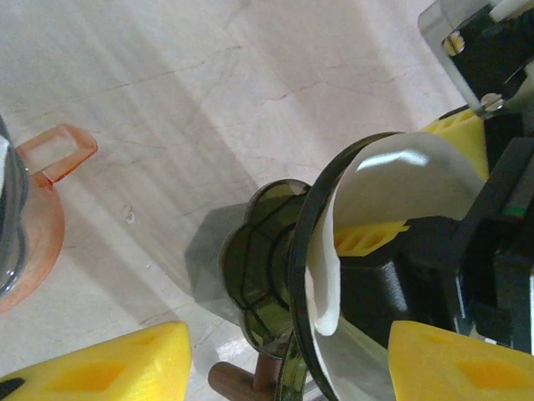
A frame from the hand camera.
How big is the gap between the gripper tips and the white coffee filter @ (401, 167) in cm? 8.3
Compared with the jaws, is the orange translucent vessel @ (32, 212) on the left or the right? left
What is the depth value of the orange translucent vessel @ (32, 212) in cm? 21.1
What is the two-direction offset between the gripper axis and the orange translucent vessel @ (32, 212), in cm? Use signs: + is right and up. -15.2, -2.4
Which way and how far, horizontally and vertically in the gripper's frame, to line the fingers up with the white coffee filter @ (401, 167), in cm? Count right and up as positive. 4.5, 2.3
